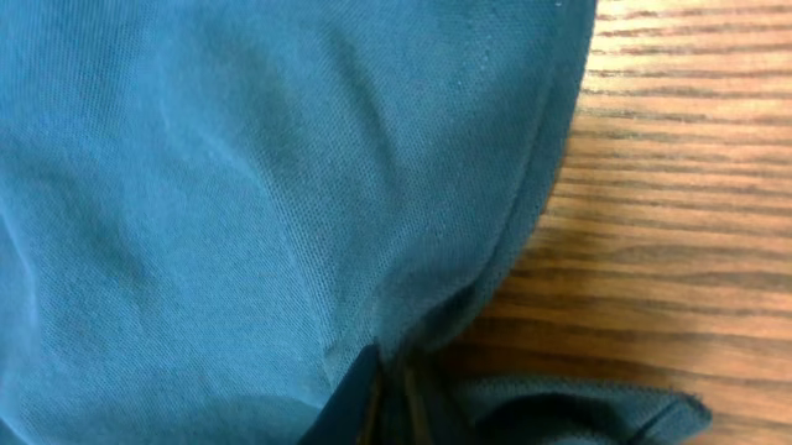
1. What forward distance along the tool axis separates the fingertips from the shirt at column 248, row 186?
About 1.6 in
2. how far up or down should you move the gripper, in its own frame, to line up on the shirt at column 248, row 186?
Up: 1.2 in
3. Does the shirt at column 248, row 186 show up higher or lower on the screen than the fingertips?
Higher
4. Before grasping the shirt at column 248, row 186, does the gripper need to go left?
Yes
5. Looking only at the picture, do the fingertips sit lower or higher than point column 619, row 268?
Lower
